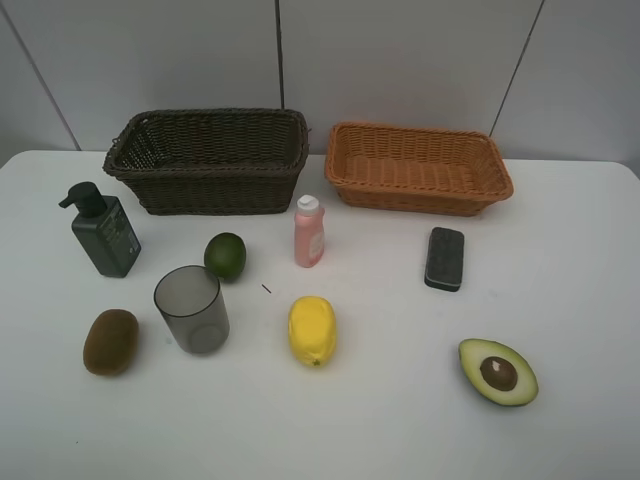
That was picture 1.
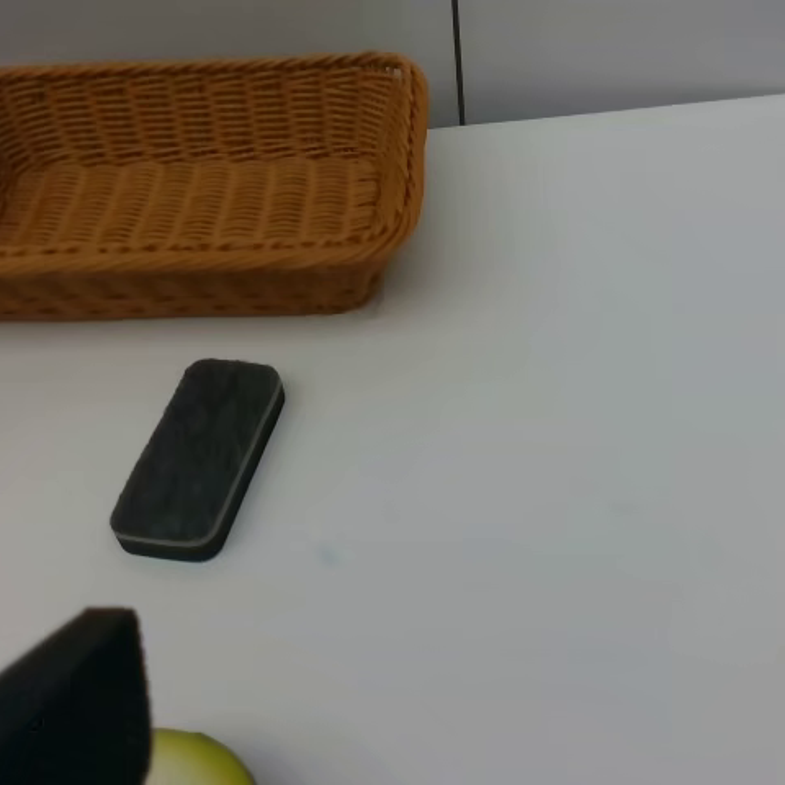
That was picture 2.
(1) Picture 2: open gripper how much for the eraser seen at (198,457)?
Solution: 5.3 centimetres wide.
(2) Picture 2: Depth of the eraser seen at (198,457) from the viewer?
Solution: 47.1 centimetres or so.
